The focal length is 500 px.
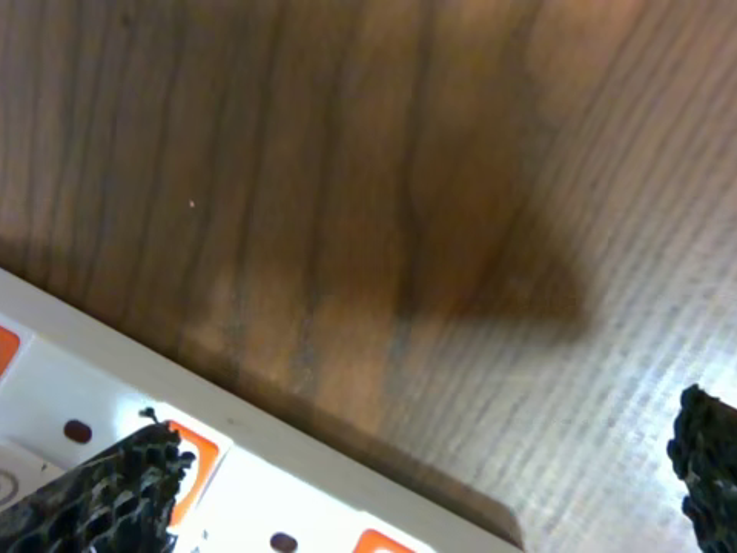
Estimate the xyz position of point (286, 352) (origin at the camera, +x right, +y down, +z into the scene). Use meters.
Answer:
(-0.021, 0.019, 0.130)

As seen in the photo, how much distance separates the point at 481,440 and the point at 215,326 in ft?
0.244

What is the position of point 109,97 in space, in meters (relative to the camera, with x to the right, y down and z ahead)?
(-0.062, -0.043, 0.125)

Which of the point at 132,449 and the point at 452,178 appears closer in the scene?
the point at 132,449

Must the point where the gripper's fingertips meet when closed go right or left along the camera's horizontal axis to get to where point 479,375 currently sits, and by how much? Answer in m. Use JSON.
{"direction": "right", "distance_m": 0.020}

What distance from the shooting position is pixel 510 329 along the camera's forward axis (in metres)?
0.118

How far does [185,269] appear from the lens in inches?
5.14

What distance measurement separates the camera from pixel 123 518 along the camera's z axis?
0.085m

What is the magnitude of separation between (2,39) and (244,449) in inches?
4.54

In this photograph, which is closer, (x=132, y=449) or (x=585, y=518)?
(x=132, y=449)

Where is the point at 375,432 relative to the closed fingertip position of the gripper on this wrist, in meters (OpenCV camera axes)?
(-0.005, 0.006, 0.035)

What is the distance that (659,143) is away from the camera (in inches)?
4.08

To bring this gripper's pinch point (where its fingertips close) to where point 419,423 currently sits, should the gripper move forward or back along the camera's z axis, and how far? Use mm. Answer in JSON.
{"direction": "forward", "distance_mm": 32}

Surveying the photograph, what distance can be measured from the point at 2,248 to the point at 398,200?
10.7 cm

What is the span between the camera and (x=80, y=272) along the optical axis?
0.137 meters

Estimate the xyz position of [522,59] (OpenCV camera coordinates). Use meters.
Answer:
(0.034, -0.047, 0.106)

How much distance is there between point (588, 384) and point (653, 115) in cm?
6.3

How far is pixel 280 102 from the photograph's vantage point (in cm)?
11.8

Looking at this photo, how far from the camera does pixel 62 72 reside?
0.126m

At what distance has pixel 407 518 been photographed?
0.120 metres

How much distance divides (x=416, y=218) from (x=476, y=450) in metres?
0.061

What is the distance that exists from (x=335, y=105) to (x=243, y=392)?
7.7 centimetres

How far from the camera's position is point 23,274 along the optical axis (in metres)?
0.140

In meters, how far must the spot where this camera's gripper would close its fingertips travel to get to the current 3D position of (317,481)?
0.034
